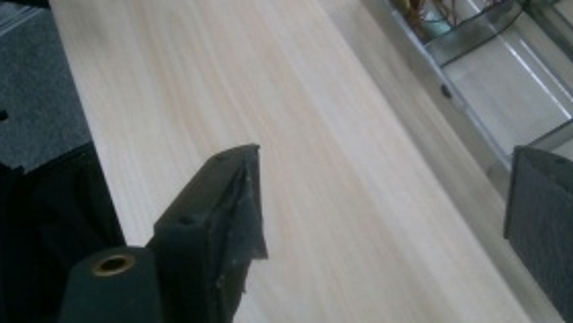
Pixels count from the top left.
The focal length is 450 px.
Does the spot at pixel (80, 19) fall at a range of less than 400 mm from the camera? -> Yes
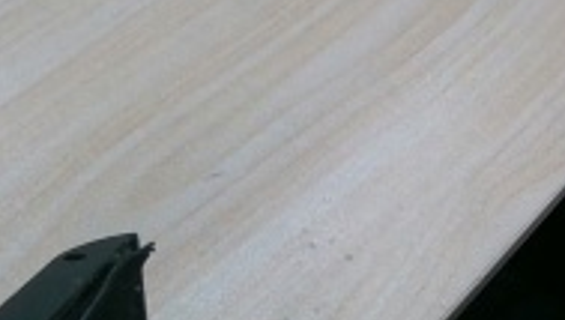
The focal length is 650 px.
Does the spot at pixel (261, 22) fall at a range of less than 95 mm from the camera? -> No
